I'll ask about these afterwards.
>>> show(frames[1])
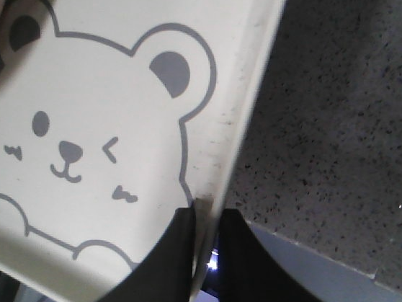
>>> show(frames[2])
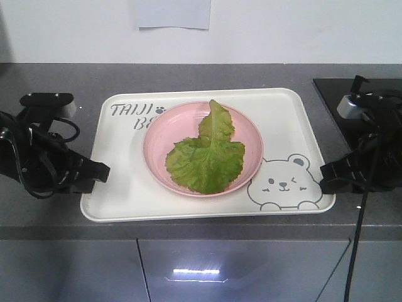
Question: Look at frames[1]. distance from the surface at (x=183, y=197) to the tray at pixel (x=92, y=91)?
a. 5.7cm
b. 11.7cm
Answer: a

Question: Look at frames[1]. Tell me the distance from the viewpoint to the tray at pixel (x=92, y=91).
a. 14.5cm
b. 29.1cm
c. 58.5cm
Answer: a

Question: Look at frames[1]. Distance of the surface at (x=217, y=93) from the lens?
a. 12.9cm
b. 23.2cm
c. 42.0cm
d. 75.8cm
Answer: a

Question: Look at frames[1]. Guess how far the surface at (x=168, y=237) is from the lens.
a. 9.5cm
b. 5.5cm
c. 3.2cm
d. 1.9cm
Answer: a

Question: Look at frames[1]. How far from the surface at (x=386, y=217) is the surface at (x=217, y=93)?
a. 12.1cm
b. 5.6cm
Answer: a

